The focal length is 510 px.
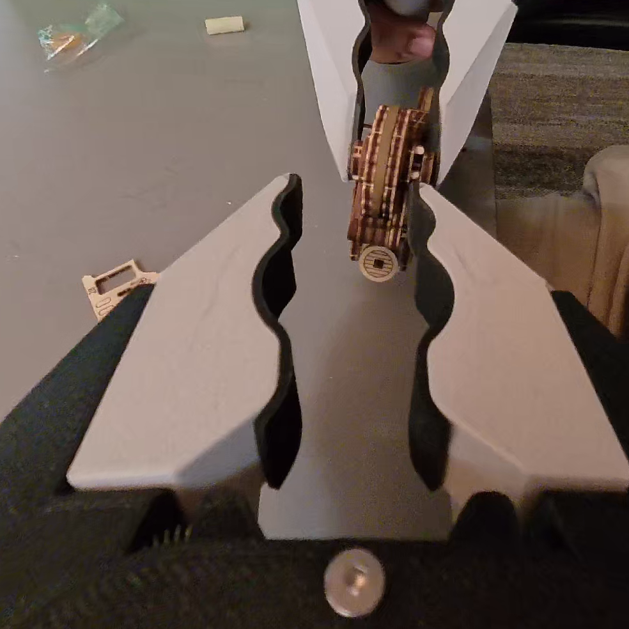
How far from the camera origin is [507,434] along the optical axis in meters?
0.070

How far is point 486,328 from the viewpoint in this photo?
0.275ft

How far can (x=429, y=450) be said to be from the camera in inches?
3.16

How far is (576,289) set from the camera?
28.2cm

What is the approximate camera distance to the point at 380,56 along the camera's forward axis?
0.224m

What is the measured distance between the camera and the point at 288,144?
27.1 cm

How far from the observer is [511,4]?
14.6cm

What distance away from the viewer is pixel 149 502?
0.068 metres

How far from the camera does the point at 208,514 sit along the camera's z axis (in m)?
0.065
